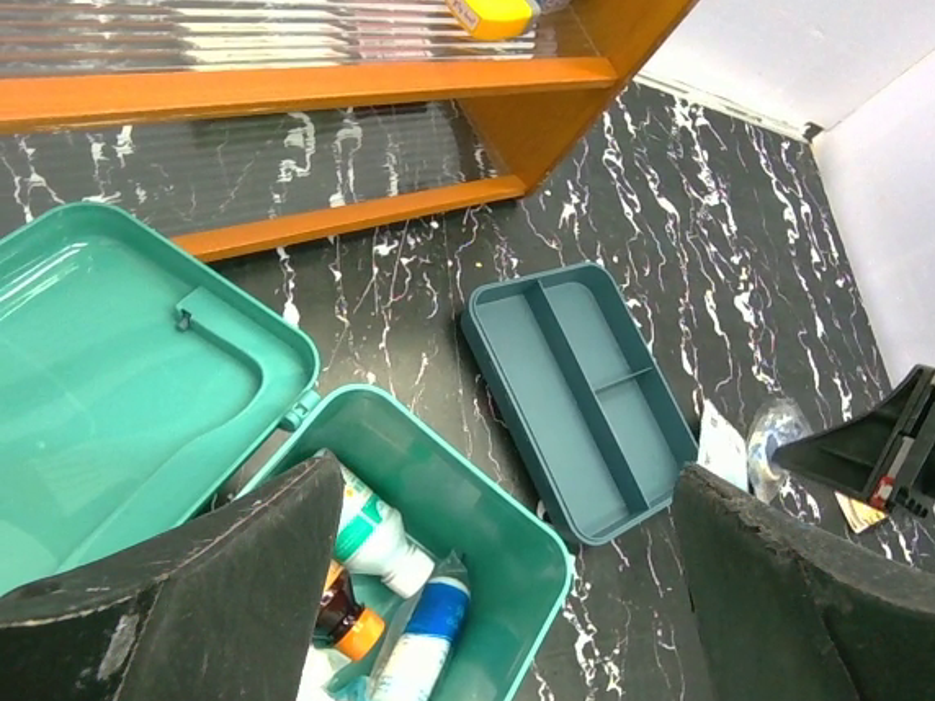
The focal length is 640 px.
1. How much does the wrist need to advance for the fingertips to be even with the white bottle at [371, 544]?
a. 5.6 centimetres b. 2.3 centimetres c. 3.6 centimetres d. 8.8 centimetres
d
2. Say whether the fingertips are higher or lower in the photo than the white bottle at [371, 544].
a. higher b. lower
a
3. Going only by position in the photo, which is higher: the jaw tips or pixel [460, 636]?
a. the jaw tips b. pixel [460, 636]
a
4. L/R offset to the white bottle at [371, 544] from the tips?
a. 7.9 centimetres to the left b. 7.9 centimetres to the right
a
